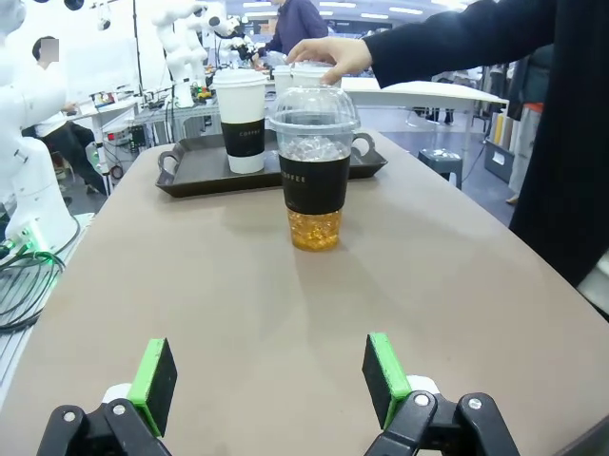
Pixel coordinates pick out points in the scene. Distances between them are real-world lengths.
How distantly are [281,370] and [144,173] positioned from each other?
0.547 meters

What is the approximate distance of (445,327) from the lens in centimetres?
28.1

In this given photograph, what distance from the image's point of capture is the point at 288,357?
0.859 ft

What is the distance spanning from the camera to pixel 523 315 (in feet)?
0.926

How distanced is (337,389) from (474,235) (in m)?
0.287

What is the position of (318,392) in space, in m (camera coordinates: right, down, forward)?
(0.010, 0.113, 0.232)

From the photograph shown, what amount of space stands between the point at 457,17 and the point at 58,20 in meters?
2.896

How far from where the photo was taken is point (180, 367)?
0.825 feet

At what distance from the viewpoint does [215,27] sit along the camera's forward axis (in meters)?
1.710

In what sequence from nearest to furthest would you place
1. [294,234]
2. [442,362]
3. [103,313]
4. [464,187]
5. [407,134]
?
[442,362]
[103,313]
[294,234]
[464,187]
[407,134]

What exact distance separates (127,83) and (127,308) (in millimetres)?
2416

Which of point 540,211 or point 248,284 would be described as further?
point 540,211

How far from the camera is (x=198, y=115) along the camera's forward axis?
2142 mm

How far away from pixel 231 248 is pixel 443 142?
4000mm

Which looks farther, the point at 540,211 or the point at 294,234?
the point at 540,211

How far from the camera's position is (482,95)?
183.0cm

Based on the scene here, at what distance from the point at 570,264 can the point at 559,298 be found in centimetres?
14.4

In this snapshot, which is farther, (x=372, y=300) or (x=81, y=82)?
(x=81, y=82)

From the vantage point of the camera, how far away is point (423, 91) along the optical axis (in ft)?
5.852

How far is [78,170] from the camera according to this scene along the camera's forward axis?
2.546m

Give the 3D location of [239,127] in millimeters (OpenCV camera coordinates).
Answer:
(-107, -178, 535)

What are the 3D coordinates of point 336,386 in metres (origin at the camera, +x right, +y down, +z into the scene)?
(0.023, 0.110, 0.237)

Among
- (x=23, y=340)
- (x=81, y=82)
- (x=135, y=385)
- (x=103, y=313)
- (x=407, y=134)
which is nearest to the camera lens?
(x=135, y=385)
